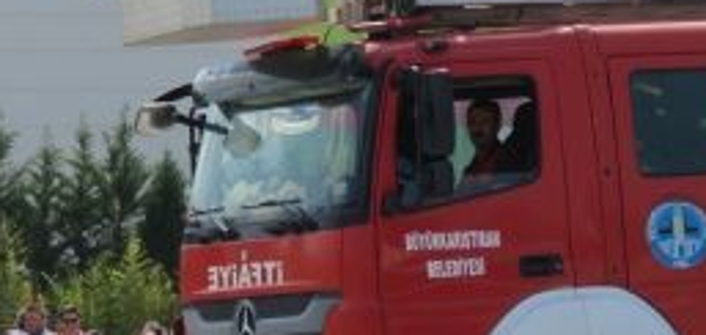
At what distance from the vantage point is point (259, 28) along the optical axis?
46.8 ft

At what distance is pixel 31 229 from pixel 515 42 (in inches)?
2210

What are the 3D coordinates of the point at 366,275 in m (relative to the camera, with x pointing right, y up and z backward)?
(0.07, -0.55, -13.57)

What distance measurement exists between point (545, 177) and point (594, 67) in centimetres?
65

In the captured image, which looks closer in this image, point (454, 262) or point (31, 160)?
point (454, 262)

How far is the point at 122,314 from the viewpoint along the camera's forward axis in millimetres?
54510

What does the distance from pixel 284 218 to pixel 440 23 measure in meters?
1.50

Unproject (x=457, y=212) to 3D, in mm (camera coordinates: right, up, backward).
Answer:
(532, -231, -13677)

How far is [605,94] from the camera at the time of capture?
1393cm

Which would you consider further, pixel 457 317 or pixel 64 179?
pixel 64 179

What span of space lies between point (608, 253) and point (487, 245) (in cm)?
64

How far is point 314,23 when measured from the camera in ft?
46.9

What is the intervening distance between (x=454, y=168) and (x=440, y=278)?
0.57 metres

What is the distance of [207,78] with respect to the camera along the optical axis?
14625mm

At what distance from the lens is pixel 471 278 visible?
1365 centimetres

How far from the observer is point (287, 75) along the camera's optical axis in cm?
1414

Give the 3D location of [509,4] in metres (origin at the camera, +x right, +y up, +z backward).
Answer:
(0.85, 0.89, -14.65)

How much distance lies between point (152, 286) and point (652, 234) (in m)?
42.8

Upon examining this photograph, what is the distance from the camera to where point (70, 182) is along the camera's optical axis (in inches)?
2754

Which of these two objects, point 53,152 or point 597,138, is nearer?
point 597,138

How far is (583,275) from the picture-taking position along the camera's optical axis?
13759 mm
